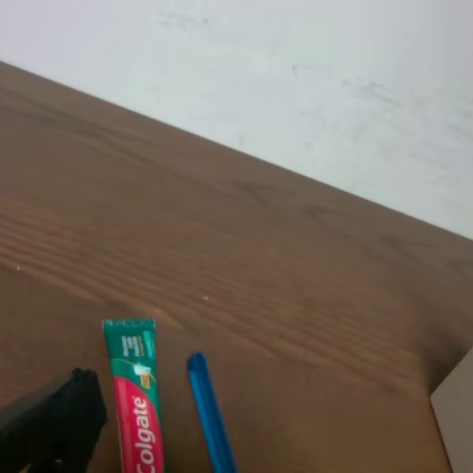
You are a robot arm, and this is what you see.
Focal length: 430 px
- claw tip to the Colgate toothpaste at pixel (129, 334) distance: 0.208 metres.
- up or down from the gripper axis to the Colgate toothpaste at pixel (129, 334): Down.
